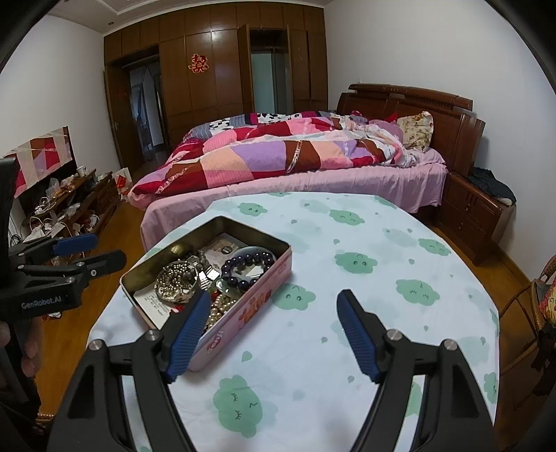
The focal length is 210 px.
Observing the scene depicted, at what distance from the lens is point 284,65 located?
2645 millimetres

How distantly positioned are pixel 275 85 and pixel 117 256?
4.157 m

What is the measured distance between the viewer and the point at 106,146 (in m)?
2.164

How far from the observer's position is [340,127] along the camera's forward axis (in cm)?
138.5

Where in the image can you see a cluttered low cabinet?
(69, 205)

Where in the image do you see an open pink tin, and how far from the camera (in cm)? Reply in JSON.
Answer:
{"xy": [250, 309], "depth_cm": 23.4}

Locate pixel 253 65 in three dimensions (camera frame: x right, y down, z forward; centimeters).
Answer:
(-32.3, -314.4, 294.5)

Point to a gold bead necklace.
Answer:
[174, 282]

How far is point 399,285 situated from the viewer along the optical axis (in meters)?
0.258

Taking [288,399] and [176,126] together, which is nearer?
[288,399]

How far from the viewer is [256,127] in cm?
119.1

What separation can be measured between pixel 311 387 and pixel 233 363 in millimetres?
86

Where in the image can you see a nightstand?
[476,215]

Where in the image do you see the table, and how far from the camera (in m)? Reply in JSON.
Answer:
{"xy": [387, 310], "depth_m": 0.232}

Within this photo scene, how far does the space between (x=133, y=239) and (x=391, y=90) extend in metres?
2.792

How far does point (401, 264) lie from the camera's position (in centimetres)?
28.7

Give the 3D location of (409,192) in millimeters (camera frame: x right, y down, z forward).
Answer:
(857, -278, 1095)

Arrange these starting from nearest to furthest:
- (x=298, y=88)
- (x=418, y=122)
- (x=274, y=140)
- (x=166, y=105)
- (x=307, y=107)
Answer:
(x=274, y=140) < (x=418, y=122) < (x=166, y=105) < (x=298, y=88) < (x=307, y=107)

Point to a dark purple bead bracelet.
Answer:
(248, 265)

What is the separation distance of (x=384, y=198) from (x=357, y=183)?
8.72 inches

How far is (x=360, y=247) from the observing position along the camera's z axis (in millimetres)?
328

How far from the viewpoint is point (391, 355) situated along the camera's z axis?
64 millimetres

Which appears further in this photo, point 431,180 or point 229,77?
point 229,77
